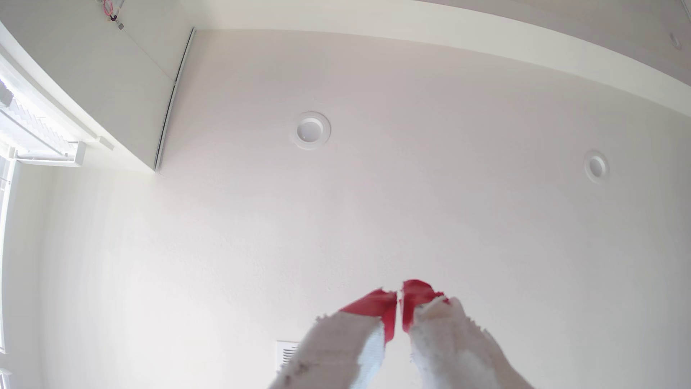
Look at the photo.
Point x=676, y=38 is at a depth of sixty-nine centimetres.
Checking point x=144, y=361 against point x=638, y=234, the farther from the camera turns out to be point x=638, y=234.
The depth of point x=329, y=132 is sixty-five centimetres.
The Euclidean distance from point x=676, y=38 to point x=638, y=234 measures fifty centimetres.
